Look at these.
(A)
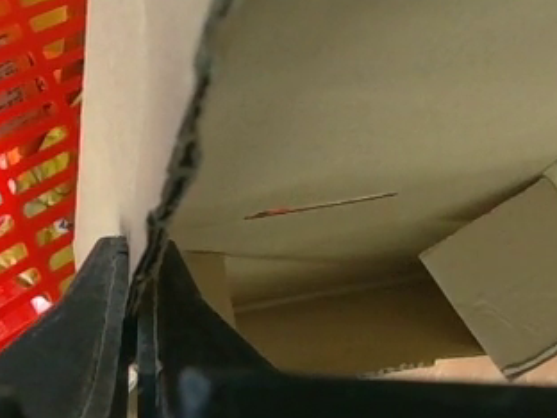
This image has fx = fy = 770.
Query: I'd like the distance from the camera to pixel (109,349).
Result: Roughly 90 millimetres.
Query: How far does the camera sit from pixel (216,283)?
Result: Roughly 252 millimetres.
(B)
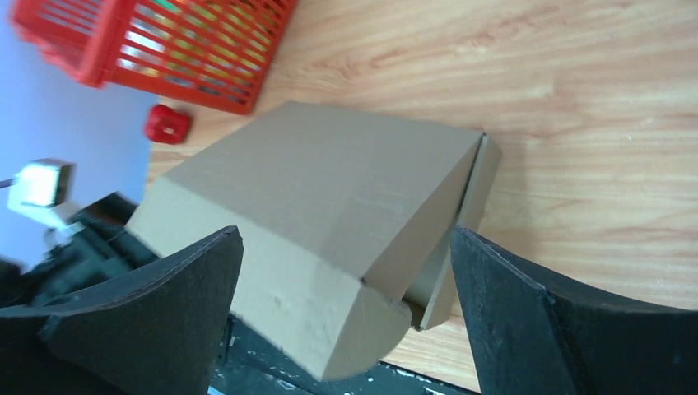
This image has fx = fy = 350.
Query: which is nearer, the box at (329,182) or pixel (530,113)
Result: The box at (329,182).
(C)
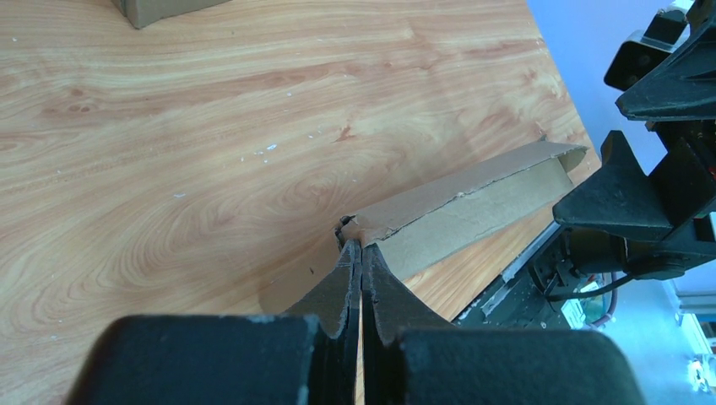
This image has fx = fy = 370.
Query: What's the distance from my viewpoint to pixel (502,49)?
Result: Roughly 545 millimetres.
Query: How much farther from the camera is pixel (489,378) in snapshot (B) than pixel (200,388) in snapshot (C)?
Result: 80 millimetres.
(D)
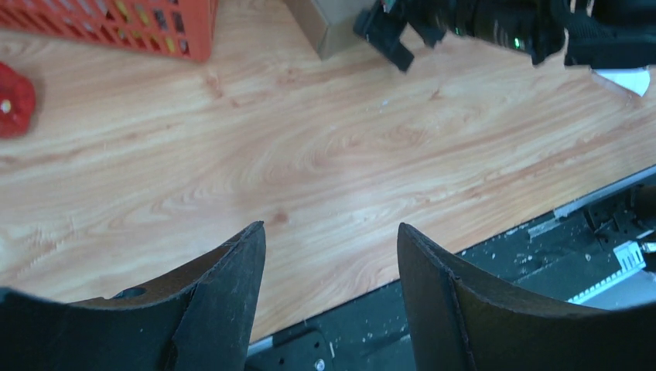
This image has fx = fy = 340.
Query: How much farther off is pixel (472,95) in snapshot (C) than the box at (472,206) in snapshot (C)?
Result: Roughly 283 millimetres.
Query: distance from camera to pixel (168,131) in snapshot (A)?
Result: Roughly 106 millimetres.
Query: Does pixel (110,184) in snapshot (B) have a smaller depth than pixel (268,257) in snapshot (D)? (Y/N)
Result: N.
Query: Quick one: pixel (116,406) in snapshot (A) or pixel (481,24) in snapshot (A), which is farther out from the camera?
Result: Pixel (481,24) in snapshot (A).
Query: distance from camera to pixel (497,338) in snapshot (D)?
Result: Roughly 59 millimetres.
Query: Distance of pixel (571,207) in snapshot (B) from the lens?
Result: Roughly 312 millimetres.
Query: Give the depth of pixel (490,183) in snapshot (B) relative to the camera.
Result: Roughly 345 millimetres.
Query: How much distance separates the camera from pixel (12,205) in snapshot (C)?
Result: Roughly 194 millimetres.
